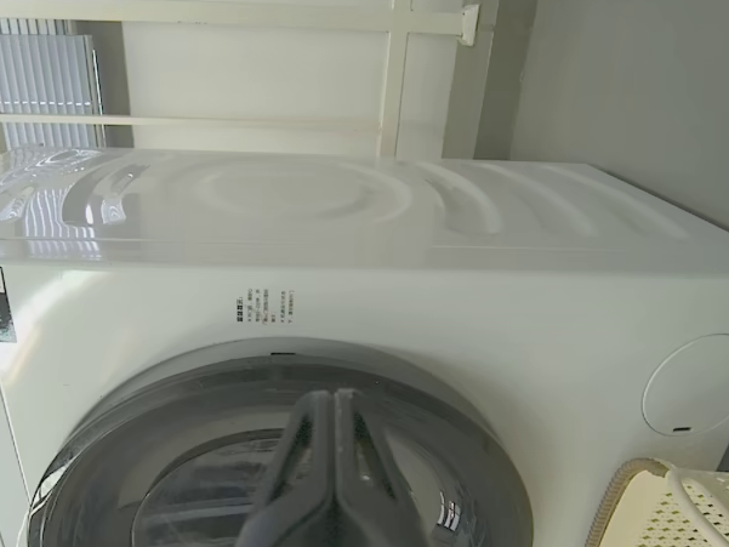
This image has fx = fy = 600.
If I'm looking through this camera, how far away is the spot at pixel (x=465, y=193) (inches)? 23.3 inches.
Measure the straight-line distance from the spot at pixel (x=274, y=338) to the spot at pixel (x=465, y=193). (Unit: inches) 10.0 inches.
What is the distance between the camera and the spot at pixel (x=508, y=89) (inches)? 43.1 inches.
Could you estimate how far the spot at pixel (x=466, y=197) is from the camera (inches)? 23.0 inches.
